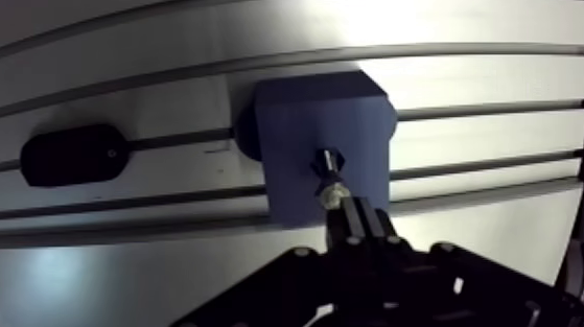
Q1. Check the photo: how much farther is the surface at column 402, row 144 than the blue block at column 298, row 120?
A1. 8.5 centimeters.

Q2. Based on this photo, what's the distance between the blue block at column 298, row 120 and the slotted aluminium table at column 136, row 38?
A2. 13.9 centimeters.

Q3. Estimate the distance from the camera to the surface at column 429, row 140.
A3. 30.4 centimeters.

Q4. If I'm looking through this camera, how far away is the slotted aluminium table at column 136, row 38?
A4. 26.2 centimeters.

Q5. Estimate the camera's range to the surface at column 135, row 312.
A5. 35.5 centimeters.

